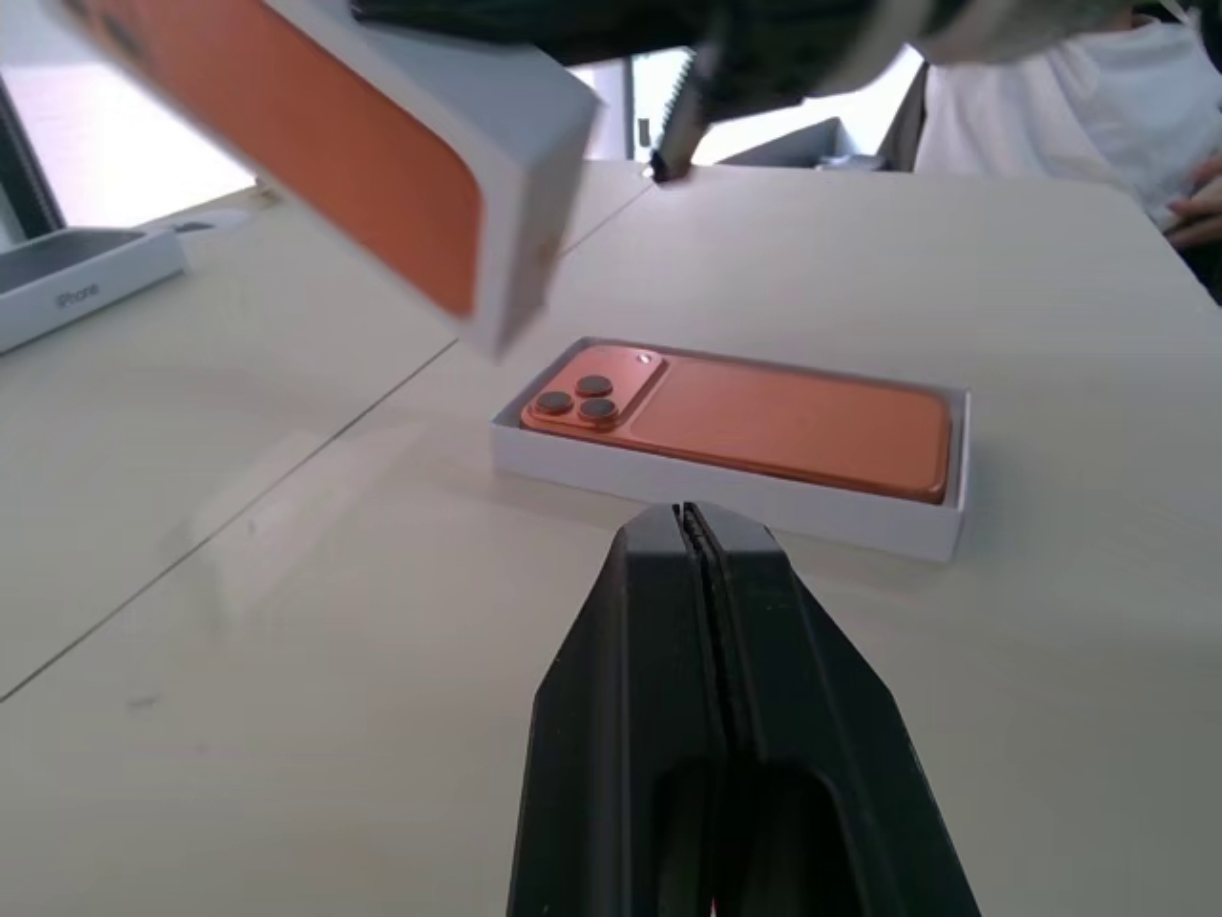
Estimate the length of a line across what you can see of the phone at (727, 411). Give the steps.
True span ≈ 15.6 cm
Opposite edges: (549, 381), (950, 450)
Span in the image = √((950 - 549)² + (450 - 381)²) = 407 px
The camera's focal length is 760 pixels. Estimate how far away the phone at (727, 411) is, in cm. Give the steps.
Distance from the camera = focal length × true span / span in the image = 760 × 15.6 / 407 = 29.1 cm
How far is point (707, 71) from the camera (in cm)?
16.7
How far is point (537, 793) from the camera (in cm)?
6.0
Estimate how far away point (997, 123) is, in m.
0.987
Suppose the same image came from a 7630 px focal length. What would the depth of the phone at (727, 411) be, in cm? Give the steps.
Distance from the camera = focal length × true span / span in the image = 7630 × 15.6 / 407 = 292.5 cm
